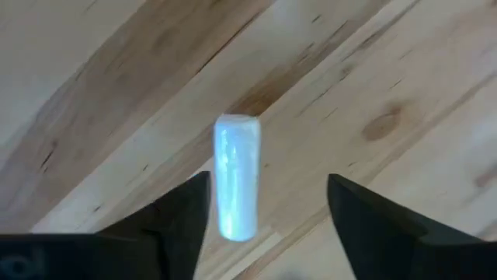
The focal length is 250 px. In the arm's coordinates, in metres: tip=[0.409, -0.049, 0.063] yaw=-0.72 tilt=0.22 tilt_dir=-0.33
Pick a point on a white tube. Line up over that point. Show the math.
White tube: pixel (235, 175)
Where the gripper would land: (256, 160)
Offset right in the picture ≈ -0.012 m
Offset up in the picture ≈ -0.009 m
Picture right, in the arm's axes = (cos(yaw), sin(yaw)) = (cos(-0.72), sin(-0.72)) = (0.752, -0.659)
Picture up, in the arm's axes = (-sin(yaw), cos(yaw)) = (0.659, 0.752)
Move = offset right × picture right + offset up × picture up = -0.012 × (0.752, -0.659) + (-0.009) × (0.659, 0.752) = (-0.015, 0.001) m
New position = tip + move = (0.409, -0.049) + (-0.015, 0.001) = (0.394, -0.048) m
Distance to move = √((-0.015)² + 0.001²) = 0.015 m
Lined up already (within 0.02 m)? 0.015 < 0.02, so yes
